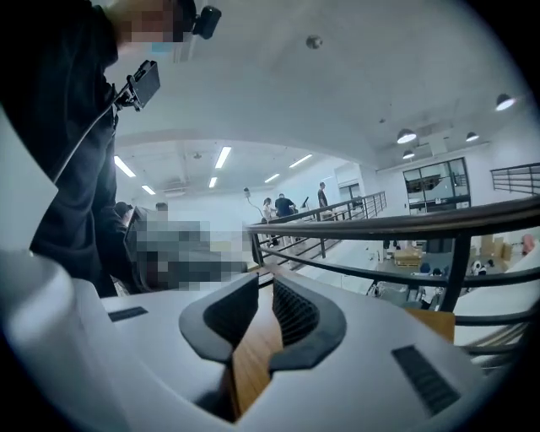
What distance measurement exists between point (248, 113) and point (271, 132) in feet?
1.39

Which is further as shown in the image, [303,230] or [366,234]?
[303,230]

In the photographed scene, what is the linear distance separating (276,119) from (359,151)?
132.23 inches

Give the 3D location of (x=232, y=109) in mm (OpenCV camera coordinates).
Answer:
(-470, -1374, 1382)

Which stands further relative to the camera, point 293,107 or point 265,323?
point 293,107

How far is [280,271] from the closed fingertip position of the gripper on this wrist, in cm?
79.5

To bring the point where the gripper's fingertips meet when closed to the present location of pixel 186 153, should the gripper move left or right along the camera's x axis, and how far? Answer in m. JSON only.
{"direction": "left", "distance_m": 2.660}

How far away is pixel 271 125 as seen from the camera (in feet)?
5.59

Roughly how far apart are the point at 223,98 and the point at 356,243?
3778 mm

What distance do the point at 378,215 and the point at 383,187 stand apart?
2.20m

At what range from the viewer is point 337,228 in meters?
0.55

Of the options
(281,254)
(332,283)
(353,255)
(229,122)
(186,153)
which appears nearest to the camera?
(281,254)

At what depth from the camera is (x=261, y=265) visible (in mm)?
1390

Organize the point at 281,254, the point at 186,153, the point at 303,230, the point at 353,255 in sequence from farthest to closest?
the point at 186,153 → the point at 353,255 → the point at 281,254 → the point at 303,230

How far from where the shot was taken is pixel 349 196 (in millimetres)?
6739

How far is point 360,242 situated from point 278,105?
3518 mm

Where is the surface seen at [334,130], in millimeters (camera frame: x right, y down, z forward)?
(1547, -1916, 2456)

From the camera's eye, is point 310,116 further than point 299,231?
Yes

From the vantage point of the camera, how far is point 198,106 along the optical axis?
1154mm

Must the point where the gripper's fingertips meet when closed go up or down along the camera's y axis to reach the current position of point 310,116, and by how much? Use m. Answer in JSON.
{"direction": "up", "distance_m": 1.911}

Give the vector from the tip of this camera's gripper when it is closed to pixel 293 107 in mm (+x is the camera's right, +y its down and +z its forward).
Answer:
(445, -1875, 1706)

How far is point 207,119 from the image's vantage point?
122.2 centimetres

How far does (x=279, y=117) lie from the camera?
5.819 ft

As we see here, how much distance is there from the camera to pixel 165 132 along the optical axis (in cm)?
102.6

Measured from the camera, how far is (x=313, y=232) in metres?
0.68

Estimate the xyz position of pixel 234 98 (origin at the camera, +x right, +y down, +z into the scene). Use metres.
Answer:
(-0.470, -1.598, 1.388)

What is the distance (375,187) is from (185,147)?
313.22 inches
